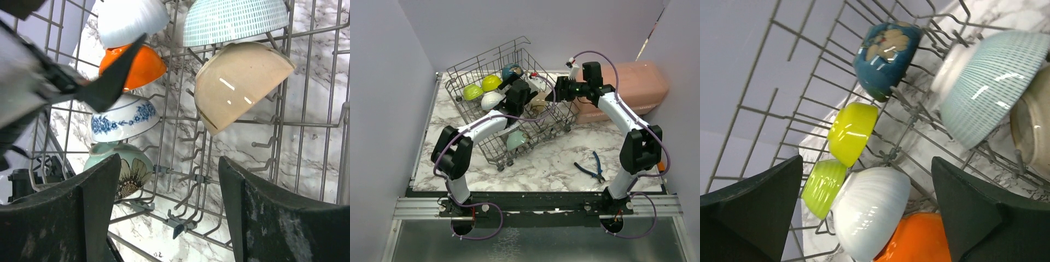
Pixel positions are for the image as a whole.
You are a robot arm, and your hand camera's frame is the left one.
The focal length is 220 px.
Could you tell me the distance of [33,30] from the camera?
0.59 meters

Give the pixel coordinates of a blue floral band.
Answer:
(124, 122)

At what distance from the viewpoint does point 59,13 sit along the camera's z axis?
1.974 feet

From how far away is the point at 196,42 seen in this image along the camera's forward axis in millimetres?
209

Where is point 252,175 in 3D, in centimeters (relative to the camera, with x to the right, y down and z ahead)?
(3.7, 2.1, 10.4)

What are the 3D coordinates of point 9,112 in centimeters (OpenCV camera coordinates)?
(-13.3, -1.6, 16.8)

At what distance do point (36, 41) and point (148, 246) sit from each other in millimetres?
625

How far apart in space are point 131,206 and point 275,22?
304 mm

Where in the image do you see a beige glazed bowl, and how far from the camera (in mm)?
(240,82), 194 mm

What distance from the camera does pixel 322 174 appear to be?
0.26m

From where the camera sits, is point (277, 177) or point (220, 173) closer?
point (220, 173)

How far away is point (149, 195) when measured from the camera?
425 mm

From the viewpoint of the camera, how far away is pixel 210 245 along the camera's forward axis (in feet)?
1.12

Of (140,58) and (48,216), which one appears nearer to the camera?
(48,216)

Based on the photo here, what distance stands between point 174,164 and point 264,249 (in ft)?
1.07

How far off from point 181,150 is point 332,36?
0.890 ft

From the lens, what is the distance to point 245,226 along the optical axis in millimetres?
89

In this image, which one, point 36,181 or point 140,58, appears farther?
point 36,181

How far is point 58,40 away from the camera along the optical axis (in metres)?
0.42
